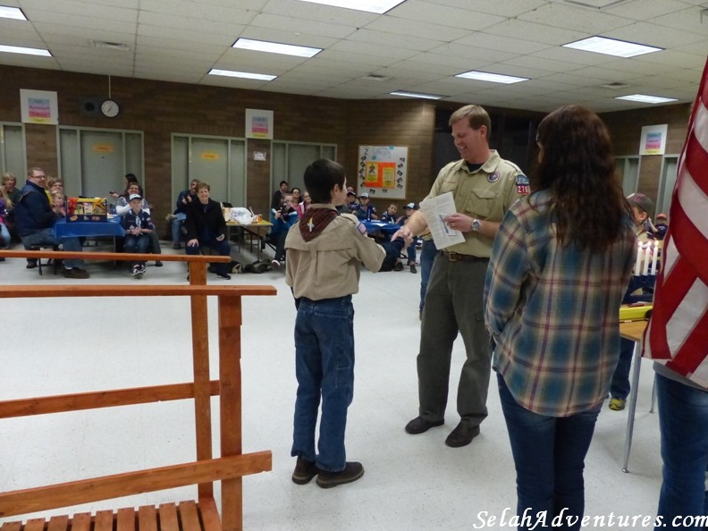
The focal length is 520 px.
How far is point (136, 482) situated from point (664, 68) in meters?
8.24

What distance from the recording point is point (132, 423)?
2.71 metres

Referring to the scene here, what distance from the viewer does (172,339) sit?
13.6 feet

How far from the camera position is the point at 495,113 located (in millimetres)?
11346

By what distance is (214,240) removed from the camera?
6816mm

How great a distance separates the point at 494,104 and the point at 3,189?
354 inches

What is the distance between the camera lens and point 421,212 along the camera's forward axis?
2.49m

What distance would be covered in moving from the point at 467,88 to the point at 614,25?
3.87 meters

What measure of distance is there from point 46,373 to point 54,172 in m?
7.09

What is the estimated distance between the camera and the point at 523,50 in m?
6.47

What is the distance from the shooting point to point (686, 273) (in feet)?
3.99

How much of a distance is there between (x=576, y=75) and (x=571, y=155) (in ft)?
24.4

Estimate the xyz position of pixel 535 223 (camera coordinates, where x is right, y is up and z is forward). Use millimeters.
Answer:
(499, 116, 1419)

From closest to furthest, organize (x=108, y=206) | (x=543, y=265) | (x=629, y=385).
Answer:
1. (x=543, y=265)
2. (x=629, y=385)
3. (x=108, y=206)

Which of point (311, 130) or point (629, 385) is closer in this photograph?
point (629, 385)

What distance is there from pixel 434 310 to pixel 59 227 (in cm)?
546

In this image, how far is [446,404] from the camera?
9.51 ft

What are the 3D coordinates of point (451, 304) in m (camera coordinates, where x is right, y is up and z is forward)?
(0.49, -0.19, 2.58)

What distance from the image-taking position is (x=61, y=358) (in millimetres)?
3609

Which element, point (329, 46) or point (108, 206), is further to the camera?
point (108, 206)

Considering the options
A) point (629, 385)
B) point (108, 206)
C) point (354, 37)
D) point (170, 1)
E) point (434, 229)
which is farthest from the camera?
point (108, 206)

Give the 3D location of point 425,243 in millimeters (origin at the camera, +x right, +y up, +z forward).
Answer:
(642, 197, 4671)

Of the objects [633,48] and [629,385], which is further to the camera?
[633,48]
